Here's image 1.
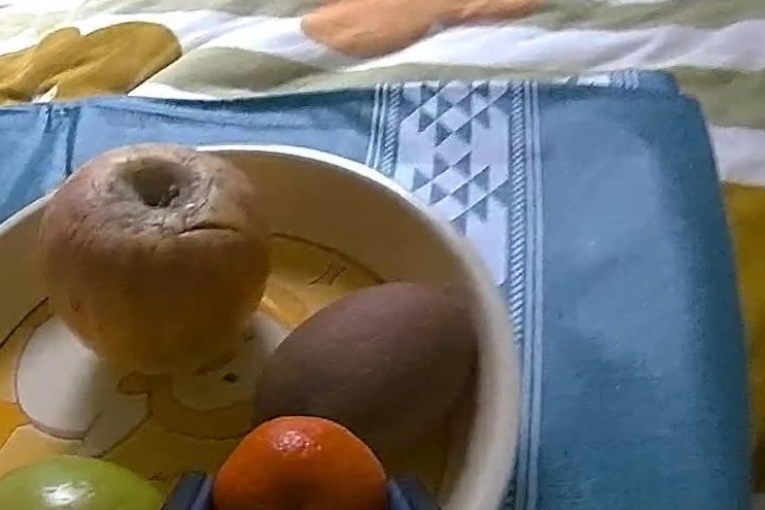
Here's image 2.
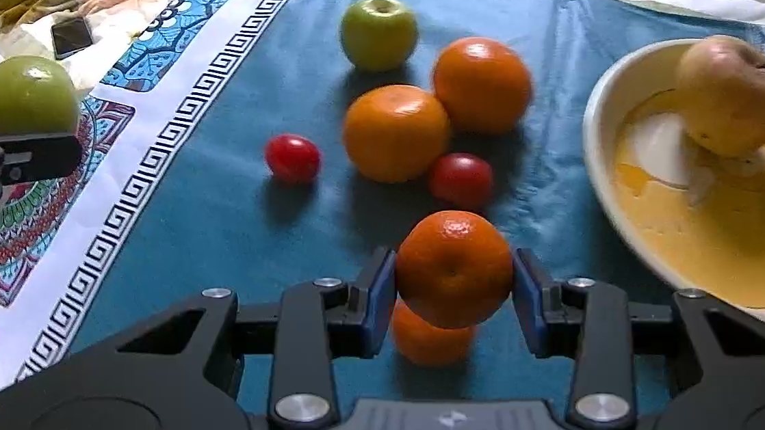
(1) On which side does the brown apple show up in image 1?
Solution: left
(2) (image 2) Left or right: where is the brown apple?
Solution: right
